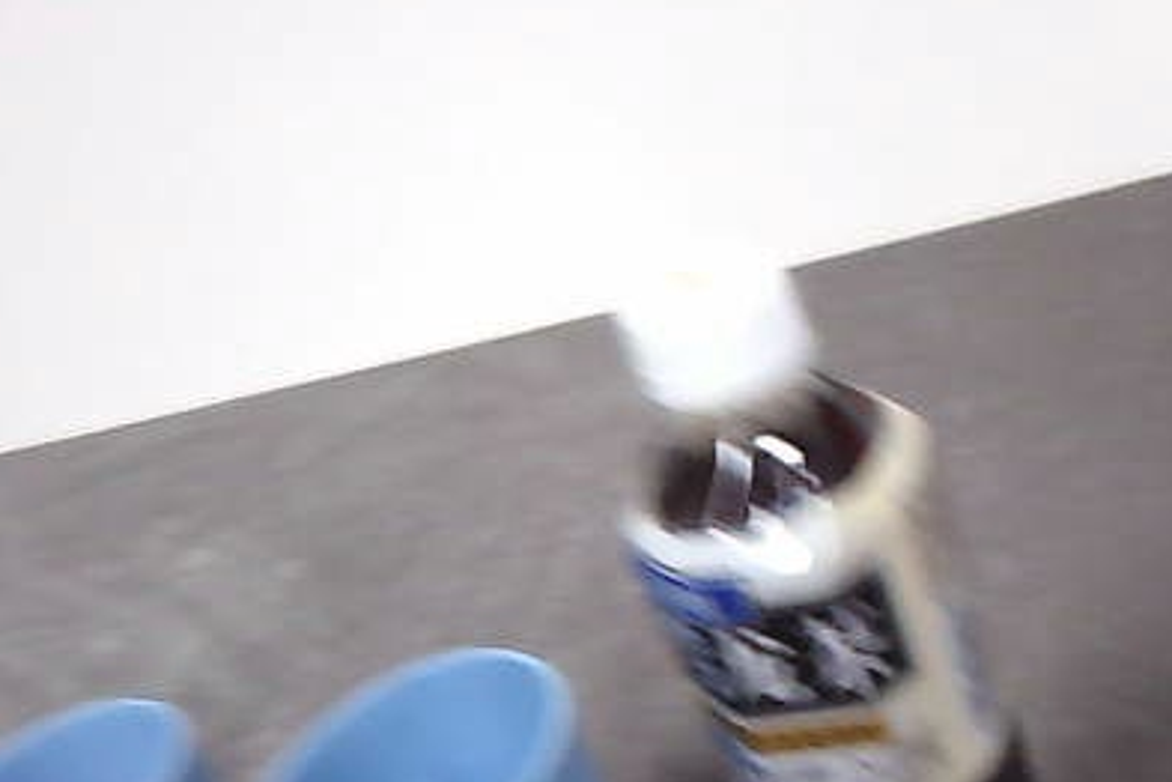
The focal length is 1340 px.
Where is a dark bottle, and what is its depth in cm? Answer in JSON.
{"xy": [782, 526], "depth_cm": 22.3}
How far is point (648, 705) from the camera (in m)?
0.499
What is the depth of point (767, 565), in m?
0.226
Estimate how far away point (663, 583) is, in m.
0.238
